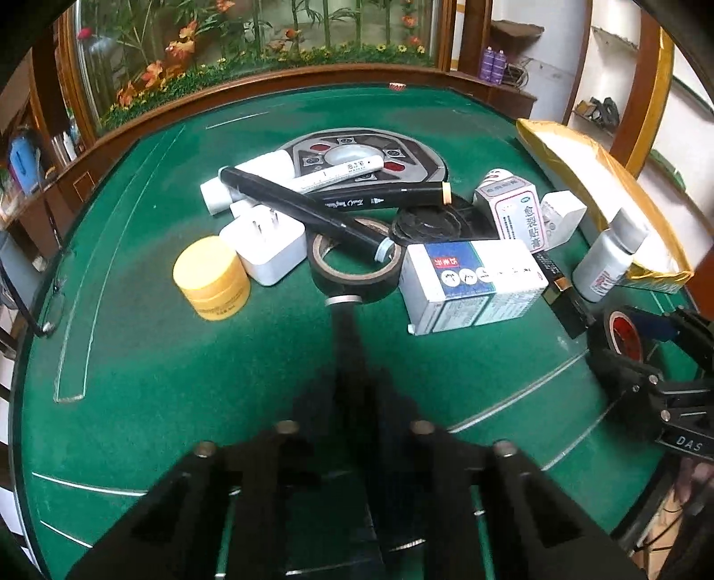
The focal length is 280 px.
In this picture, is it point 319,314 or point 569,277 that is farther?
point 569,277

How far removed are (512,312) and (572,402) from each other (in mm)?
68

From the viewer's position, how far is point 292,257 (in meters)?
0.156

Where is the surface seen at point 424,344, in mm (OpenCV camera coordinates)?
(36, 22, 137)

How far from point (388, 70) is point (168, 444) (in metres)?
1.437

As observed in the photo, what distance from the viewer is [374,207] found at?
159 mm

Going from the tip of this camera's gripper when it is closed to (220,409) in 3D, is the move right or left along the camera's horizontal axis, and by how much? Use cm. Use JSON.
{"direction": "left", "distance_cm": 6.5}

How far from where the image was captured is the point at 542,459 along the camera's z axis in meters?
0.098

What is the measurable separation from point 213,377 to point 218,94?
1.218 metres

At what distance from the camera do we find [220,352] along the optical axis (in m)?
0.133

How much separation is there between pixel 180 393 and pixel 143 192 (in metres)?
0.268

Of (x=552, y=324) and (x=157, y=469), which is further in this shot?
(x=552, y=324)

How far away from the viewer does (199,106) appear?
2.617ft

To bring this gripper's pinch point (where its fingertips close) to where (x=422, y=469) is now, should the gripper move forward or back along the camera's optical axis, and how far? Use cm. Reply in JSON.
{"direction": "back", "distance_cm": 6.8}

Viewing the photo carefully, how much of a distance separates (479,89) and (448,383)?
154.3 centimetres

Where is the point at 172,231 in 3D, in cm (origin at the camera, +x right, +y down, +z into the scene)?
(-15.4, -5.9, 19.1)

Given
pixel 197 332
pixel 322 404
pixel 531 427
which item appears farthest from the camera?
pixel 197 332

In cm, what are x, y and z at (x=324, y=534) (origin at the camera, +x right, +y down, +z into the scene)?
(-1.3, 9.9, 8.5)

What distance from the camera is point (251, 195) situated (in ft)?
0.516

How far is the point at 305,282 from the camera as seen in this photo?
159mm

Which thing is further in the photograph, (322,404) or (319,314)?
(319,314)

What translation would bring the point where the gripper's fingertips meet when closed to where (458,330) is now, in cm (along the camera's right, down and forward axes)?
(5.6, -1.9, 1.1)

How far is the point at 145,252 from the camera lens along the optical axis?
0.583 ft

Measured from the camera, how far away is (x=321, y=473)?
0.101 metres

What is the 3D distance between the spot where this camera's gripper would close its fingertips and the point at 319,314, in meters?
0.037

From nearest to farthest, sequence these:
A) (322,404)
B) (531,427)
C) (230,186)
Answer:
(322,404) < (531,427) < (230,186)
